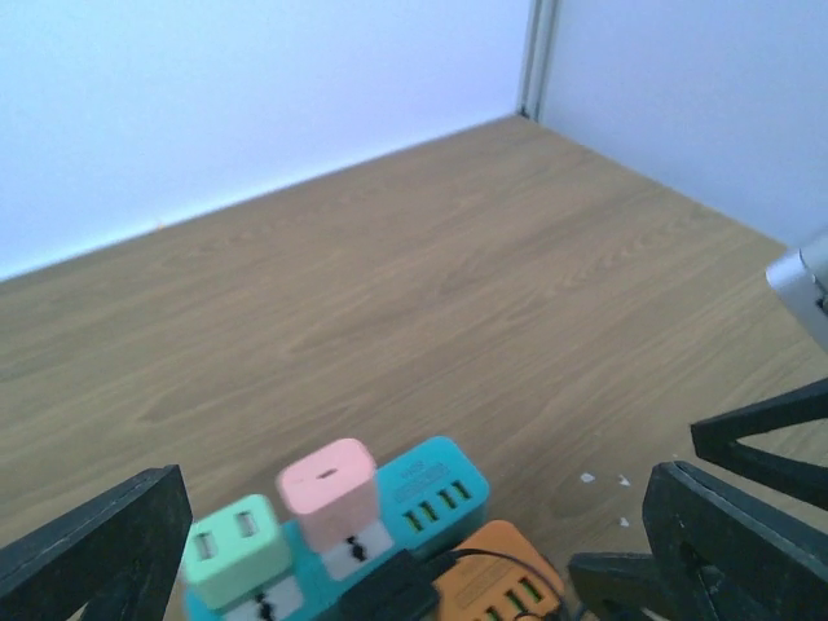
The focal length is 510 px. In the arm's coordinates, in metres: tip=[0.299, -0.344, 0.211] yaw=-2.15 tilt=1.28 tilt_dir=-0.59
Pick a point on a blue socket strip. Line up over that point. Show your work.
Blue socket strip: at (432, 490)
Where the gripper would land: below the image
Offset right in the image ≈ 0.012 m
Offset up in the image ≈ 0.093 m
Image right, in the arm's axes = (cos(yaw), sin(yaw)) = (cos(-2.15), sin(-2.15)) = (-0.547, -0.837)
Image up, in the arm's axes = (-sin(yaw), cos(yaw)) = (0.837, -0.547)
Move = offset right × image right + offset up × image up = 0.012 × (-0.547, -0.837) + 0.093 × (0.837, -0.547) = (0.071, -0.061) m
New position = tip + move = (0.299, -0.344) + (0.071, -0.061) = (0.370, -0.405) m
Length of the move = √(0.071² + (-0.061)²) = 0.094 m
Already lined up (within 0.02 m)? 0.094 ≥ 0.02, so no
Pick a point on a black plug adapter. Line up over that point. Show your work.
Black plug adapter: at (397, 591)
Where the gripper would land: below the image
Offset right in the image ≈ -0.006 m
Offset up in the image ≈ 0.025 m
Image right, in the arm's axes = (cos(yaw), sin(yaw)) = (cos(-2.15), sin(-2.15)) = (-0.547, -0.837)
Image up, in the arm's axes = (-sin(yaw), cos(yaw)) = (0.837, -0.547)
Move = offset right × image right + offset up × image up = -0.006 × (-0.547, -0.837) + 0.025 × (0.837, -0.547) = (0.024, -0.009) m
New position = tip + move = (0.299, -0.344) + (0.024, -0.009) = (0.323, -0.353) m
Length of the move = √(0.024² + (-0.009)²) = 0.026 m
Already lined up (within 0.02 m)? 0.026 ≥ 0.02, so no
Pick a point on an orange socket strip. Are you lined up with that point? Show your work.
Orange socket strip: at (484, 588)
Where the gripper would land: below the image
Offset right in the image ≈ 0.035 m
Offset up in the image ≈ 0.043 m
Image right, in the arm's axes = (cos(yaw), sin(yaw)) = (cos(-2.15), sin(-2.15)) = (-0.547, -0.837)
Image up, in the arm's axes = (-sin(yaw), cos(yaw)) = (0.837, -0.547)
Move = offset right × image right + offset up × image up = 0.035 × (-0.547, -0.837) + 0.043 × (0.837, -0.547) = (0.017, -0.053) m
New position = tip + move = (0.299, -0.344) + (0.017, -0.053) = (0.316, -0.397) m
Length of the move = √(0.017² + (-0.053)²) = 0.056 m
Lined up (within 0.02 m)? 0.056 ≥ 0.02, so no
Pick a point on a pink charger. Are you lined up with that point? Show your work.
Pink charger: at (326, 488)
Where the gripper would land: below the image
Offset right in the image ≈ -0.039 m
Offset up in the image ≈ 0.070 m
Image right, in the arm's axes = (cos(yaw), sin(yaw)) = (cos(-2.15), sin(-2.15)) = (-0.547, -0.837)
Image up, in the arm's axes = (-sin(yaw), cos(yaw)) = (0.837, -0.547)
Move = offset right × image right + offset up × image up = -0.039 × (-0.547, -0.837) + 0.070 × (0.837, -0.547) = (0.080, -0.006) m
New position = tip + move = (0.299, -0.344) + (0.080, -0.006) = (0.379, -0.350) m
Length of the move = √(0.080² + (-0.006)²) = 0.080 m
Lined up (within 0.02 m)? 0.080 ≥ 0.02, so no
